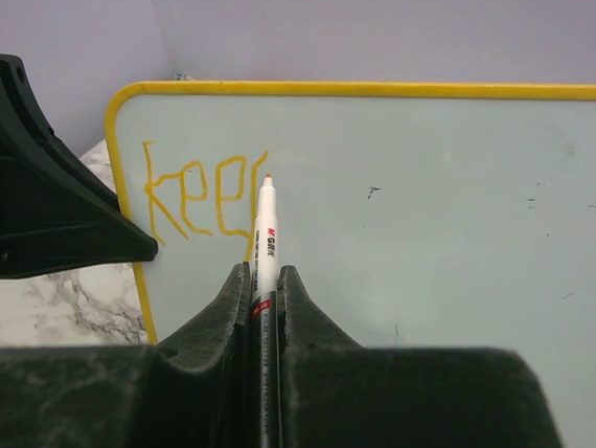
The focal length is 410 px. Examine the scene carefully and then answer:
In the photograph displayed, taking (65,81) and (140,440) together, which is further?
(65,81)

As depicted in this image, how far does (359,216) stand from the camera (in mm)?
207

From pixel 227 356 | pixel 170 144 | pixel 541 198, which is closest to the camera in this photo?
pixel 227 356

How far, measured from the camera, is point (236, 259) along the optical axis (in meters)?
0.231

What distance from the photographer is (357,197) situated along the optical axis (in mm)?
204

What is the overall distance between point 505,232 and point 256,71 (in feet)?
1.810

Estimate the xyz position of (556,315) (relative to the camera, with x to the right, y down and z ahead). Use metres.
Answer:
(0.132, 0.047, 0.210)

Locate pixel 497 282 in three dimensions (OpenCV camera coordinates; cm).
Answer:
(10.0, 2.9, 20.8)

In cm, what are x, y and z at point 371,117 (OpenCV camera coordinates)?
(3.3, -4.8, 18.6)

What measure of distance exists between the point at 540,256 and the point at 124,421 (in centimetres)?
21.1

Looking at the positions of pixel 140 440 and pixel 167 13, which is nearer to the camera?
pixel 140 440

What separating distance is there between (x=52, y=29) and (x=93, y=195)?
1.528ft

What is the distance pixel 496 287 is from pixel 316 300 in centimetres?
9.4

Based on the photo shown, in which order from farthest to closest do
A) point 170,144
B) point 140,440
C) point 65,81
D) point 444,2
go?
point 65,81 > point 444,2 > point 170,144 > point 140,440

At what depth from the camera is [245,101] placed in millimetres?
193

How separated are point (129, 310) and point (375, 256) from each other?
31.0cm

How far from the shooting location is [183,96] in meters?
0.197

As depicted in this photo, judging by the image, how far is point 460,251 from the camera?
20.5cm

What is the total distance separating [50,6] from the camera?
52.6 cm

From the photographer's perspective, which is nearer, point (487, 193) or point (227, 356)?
point (227, 356)

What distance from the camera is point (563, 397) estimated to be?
0.758 ft

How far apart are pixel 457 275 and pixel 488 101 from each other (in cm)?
8.7

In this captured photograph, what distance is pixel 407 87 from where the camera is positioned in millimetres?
178
